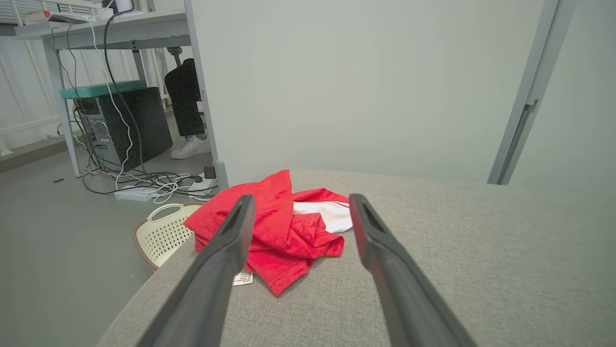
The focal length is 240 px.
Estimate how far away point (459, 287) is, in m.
0.245
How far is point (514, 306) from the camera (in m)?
0.224
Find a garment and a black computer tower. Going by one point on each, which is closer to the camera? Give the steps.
Garment: pixel (180, 78), depth ≈ 156.7 cm
Black computer tower: pixel (106, 129), depth ≈ 135.5 cm
Depths: 135.5 < 156.7
Closer to the camera: black computer tower
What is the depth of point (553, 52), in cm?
56.3
